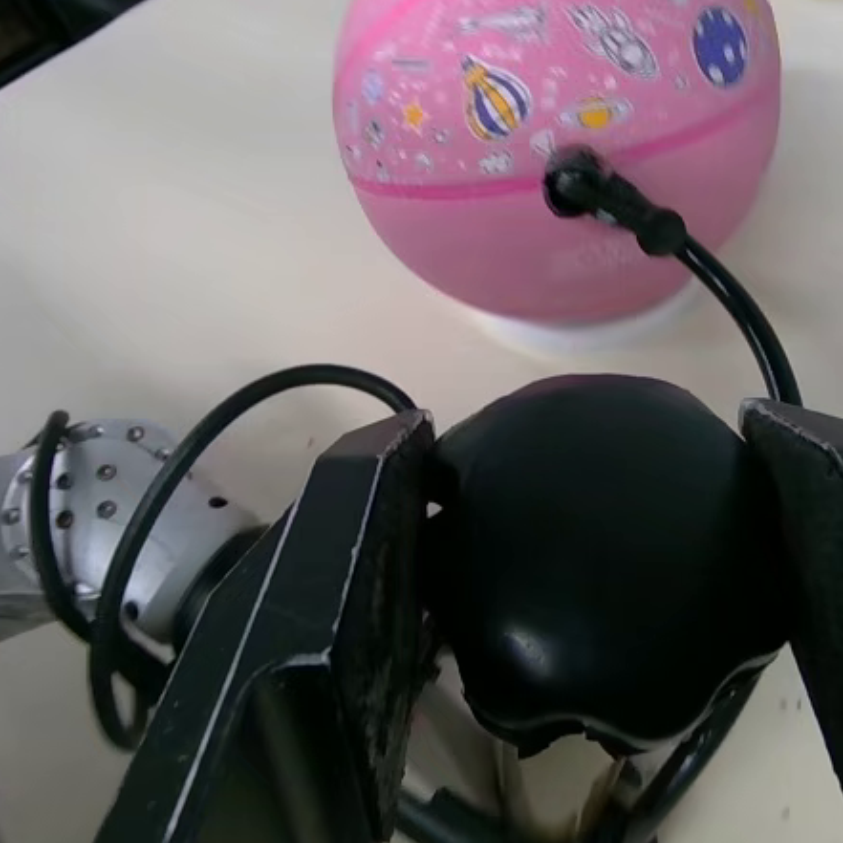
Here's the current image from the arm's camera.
The black handle at (603, 572) measures 3.9 cm across.
